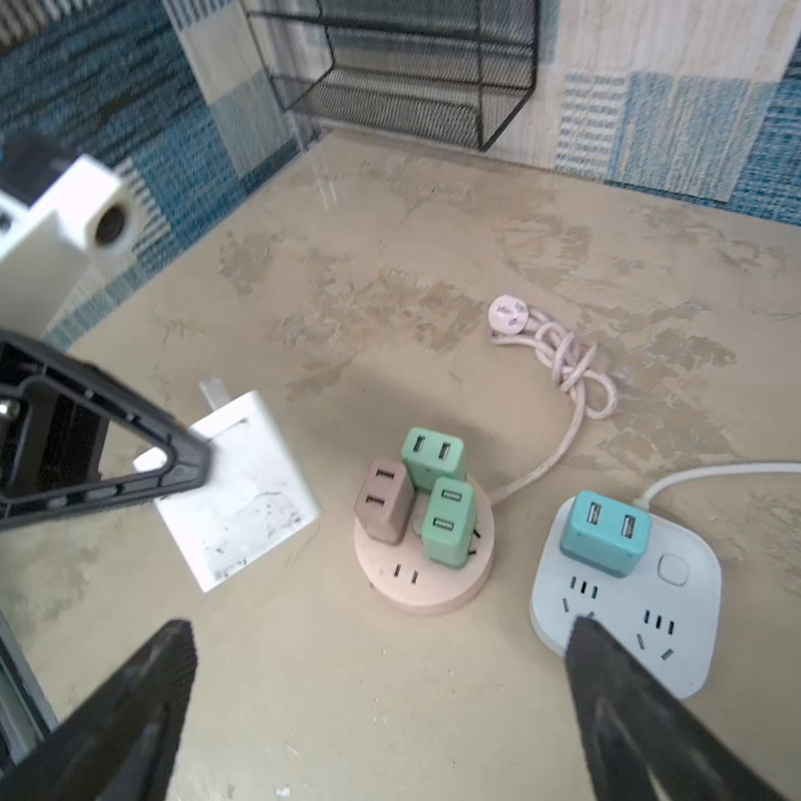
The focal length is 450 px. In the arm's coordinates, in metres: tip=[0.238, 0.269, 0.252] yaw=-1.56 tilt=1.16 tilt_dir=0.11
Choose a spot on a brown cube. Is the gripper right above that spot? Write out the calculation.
Brown cube: at (383, 499)
Spot straight below the gripper: (464, 739)
Offset right in the picture ≈ -0.031 m
Offset up in the picture ≈ 0.113 m
Picture right, in the arm's axes = (cos(yaw), sin(yaw)) = (cos(-1.56), sin(-1.56)) = (0.011, -1.000)
Picture up, in the arm's axes = (-sin(yaw), cos(yaw)) = (1.000, 0.011)
Move = offset right * picture right + offset up * picture up = -0.031 * (0.011, -1.000) + 0.113 * (1.000, 0.011) = (0.113, 0.032) m
Goal = tip + move = (0.238, 0.269) + (0.113, 0.032) = (0.351, 0.301) m
Length of the move = sqrt(0.113^2 + 0.032^2) = 0.117 m
Lined up (within 0.02 m)? 0.117 >= 0.02, so no
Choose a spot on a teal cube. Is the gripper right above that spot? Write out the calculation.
Teal cube: at (605, 531)
Spot straight below the gripper: (464, 739)
Offset right in the picture ≈ 0.094 m
Offset up in the picture ≈ 0.082 m
Picture right, in the arm's axes = (cos(yaw), sin(yaw)) = (cos(-1.56), sin(-1.56)) = (0.011, -1.000)
Picture up, in the arm's axes = (-sin(yaw), cos(yaw)) = (1.000, 0.011)
Move = offset right * picture right + offset up * picture up = 0.094 * (0.011, -1.000) + 0.082 * (1.000, 0.011) = (0.083, -0.093) m
Goal = tip + move = (0.238, 0.269) + (0.083, -0.093) = (0.321, 0.176) m
Length of the move = sqrt(0.083^2 + (-0.093)^2) = 0.125 m
Lined up (within 0.02 m)? 0.125 >= 0.02, so no
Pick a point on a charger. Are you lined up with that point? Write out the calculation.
Charger: at (241, 499)
Spot straight below the gripper: (464, 739)
Offset right in the picture ≈ -0.063 m
Offset up in the picture ≈ 0.062 m
Picture right, in the arm's axes = (cos(yaw), sin(yaw)) = (cos(-1.56), sin(-1.56)) = (0.011, -1.000)
Picture up, in the arm's axes = (-sin(yaw), cos(yaw)) = (1.000, 0.011)
Move = offset right * picture right + offset up * picture up = -0.063 * (0.011, -1.000) + 0.062 * (1.000, 0.011) = (0.061, 0.064) m
Goal = tip + move = (0.238, 0.269) + (0.061, 0.064) = (0.299, 0.333) m
Length of the move = sqrt(0.061^2 + 0.064^2) = 0.088 m
Lined up (within 0.02 m)? 0.088 >= 0.02, so no
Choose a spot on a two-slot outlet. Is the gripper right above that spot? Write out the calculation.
Two-slot outlet: at (404, 575)
Spot straight below the gripper: (464, 739)
Offset right in the picture ≈ -0.027 m
Offset up in the picture ≈ 0.084 m
Picture right, in the arm's axes = (cos(yaw), sin(yaw)) = (cos(-1.56), sin(-1.56)) = (0.011, -1.000)
Picture up, in the arm's axes = (-sin(yaw), cos(yaw)) = (1.000, 0.011)
Move = offset right * picture right + offset up * picture up = -0.027 * (0.011, -1.000) + 0.084 * (1.000, 0.011) = (0.084, 0.028) m
Goal = tip + move = (0.238, 0.269) + (0.084, 0.028) = (0.322, 0.297) m
Length of the move = sqrt(0.084^2 + 0.028^2) = 0.089 m
Lined up (within 0.02 m)? 0.089 >= 0.02, so no
